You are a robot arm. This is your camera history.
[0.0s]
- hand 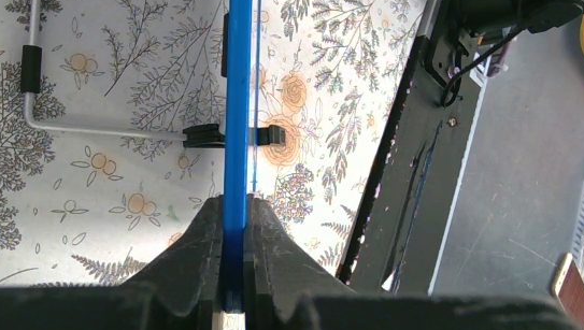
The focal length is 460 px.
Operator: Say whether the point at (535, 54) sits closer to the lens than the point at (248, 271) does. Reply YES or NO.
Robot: NO.
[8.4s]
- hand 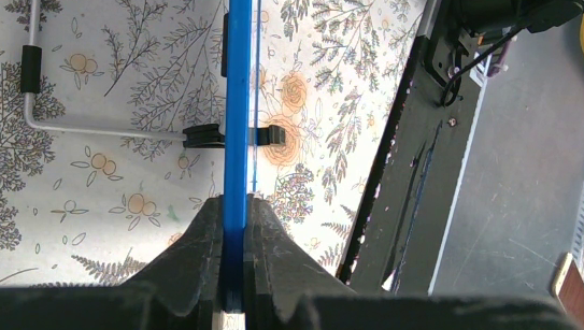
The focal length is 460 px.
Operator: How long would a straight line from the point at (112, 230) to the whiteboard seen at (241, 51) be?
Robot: 21.3 centimetres.
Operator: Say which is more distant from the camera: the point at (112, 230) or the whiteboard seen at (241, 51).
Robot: The point at (112, 230).
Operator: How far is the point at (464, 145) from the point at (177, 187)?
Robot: 35.8 centimetres.
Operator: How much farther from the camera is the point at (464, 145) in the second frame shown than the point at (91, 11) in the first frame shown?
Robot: 27.3 centimetres.
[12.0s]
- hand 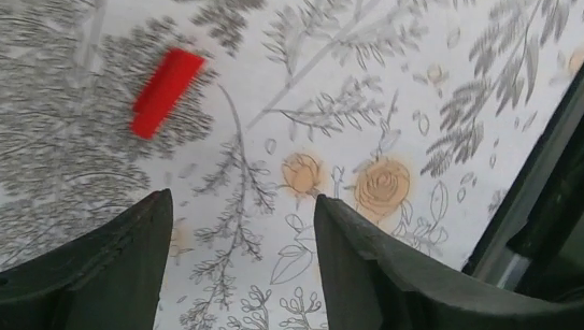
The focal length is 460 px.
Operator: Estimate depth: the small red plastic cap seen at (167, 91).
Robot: 18.5 centimetres.
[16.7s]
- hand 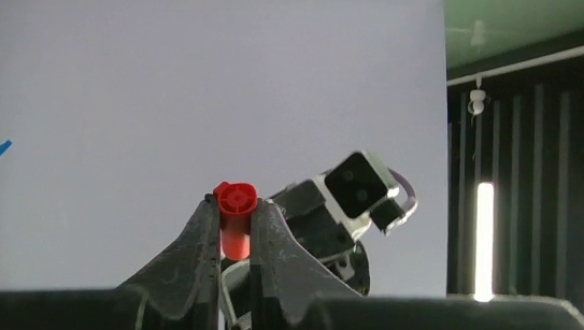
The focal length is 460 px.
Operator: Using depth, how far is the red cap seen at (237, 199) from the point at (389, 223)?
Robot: 25.0 centimetres.
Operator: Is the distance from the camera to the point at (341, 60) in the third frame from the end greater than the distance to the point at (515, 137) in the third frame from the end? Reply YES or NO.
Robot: NO.
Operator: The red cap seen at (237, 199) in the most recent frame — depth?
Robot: 13.1 centimetres.
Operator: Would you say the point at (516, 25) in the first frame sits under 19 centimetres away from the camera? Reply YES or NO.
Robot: NO.
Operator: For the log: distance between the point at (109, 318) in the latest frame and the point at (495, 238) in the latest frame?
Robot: 298.9 centimetres.
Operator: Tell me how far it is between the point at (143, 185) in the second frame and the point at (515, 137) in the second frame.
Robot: 50.8 centimetres.
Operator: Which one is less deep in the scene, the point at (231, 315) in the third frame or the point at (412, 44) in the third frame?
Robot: The point at (412, 44) in the third frame.
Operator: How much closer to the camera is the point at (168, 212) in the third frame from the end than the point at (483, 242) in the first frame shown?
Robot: 26.9 centimetres.
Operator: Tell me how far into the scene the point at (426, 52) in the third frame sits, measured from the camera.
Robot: 20.5 centimetres.
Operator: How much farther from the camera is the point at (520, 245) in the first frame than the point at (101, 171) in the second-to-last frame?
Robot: 43.7 centimetres.
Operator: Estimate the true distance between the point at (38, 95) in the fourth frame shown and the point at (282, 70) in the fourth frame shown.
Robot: 48.7 centimetres.
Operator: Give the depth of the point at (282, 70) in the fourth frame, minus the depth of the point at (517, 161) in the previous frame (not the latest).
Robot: 72.9 centimetres.
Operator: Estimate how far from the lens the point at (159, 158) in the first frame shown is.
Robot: 30.1 centimetres.
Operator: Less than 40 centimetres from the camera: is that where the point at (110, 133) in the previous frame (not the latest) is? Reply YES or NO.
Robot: YES.
